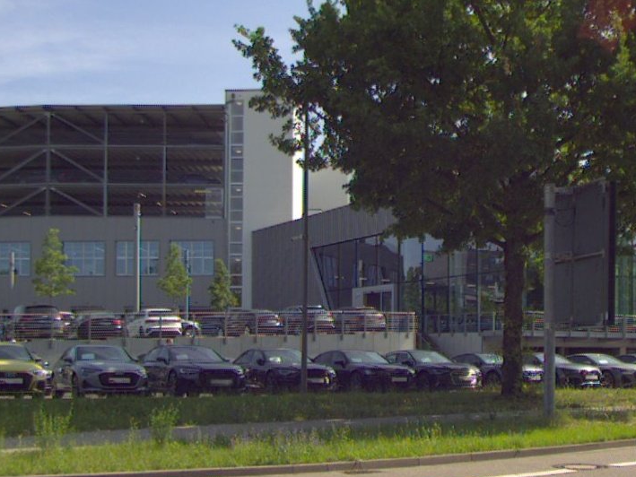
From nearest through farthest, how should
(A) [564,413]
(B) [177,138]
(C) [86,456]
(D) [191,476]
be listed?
(D) [191,476] → (C) [86,456] → (A) [564,413] → (B) [177,138]

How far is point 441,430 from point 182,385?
8020 mm

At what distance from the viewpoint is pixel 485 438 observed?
45.8 feet

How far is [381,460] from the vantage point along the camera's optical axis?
1238 centimetres

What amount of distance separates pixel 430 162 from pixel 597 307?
7.19 m

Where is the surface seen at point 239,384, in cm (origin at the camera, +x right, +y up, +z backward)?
(-191, -344, -2143)

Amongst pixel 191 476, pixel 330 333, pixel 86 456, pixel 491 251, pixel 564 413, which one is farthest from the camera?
pixel 330 333

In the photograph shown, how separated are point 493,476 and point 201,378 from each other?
1317cm

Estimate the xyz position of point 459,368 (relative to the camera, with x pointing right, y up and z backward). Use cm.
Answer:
(431, -381, -2647)

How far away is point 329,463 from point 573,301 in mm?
7598

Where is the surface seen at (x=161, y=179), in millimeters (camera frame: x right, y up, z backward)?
(-14085, 4949, -80780)

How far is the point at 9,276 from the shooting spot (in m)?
72.3

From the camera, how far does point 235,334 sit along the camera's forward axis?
3966 centimetres

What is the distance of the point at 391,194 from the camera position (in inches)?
917

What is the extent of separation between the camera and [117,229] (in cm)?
8051

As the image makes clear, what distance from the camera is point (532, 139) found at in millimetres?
19990

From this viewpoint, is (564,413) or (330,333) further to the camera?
(330,333)

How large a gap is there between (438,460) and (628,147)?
1093 centimetres

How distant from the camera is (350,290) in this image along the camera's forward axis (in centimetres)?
6296

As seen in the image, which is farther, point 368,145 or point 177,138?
point 177,138

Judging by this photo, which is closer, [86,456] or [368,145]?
[86,456]

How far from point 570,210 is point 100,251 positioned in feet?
221

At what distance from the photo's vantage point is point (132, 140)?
8141 centimetres
